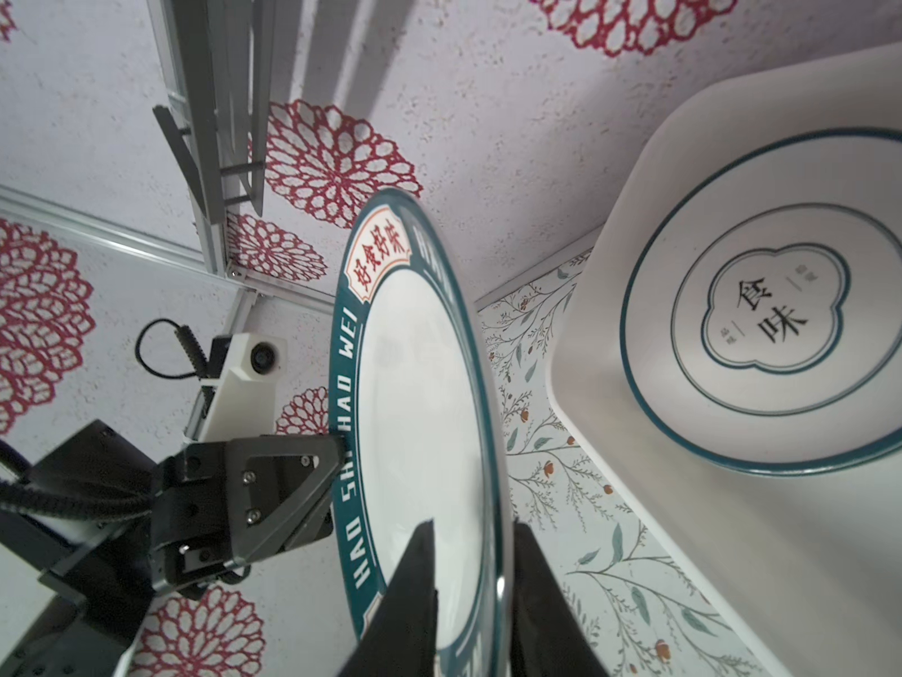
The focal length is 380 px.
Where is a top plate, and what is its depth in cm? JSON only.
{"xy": [817, 313], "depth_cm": 19.9}
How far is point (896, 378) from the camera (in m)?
0.167
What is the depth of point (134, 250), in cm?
66.5
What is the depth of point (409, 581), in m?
0.074
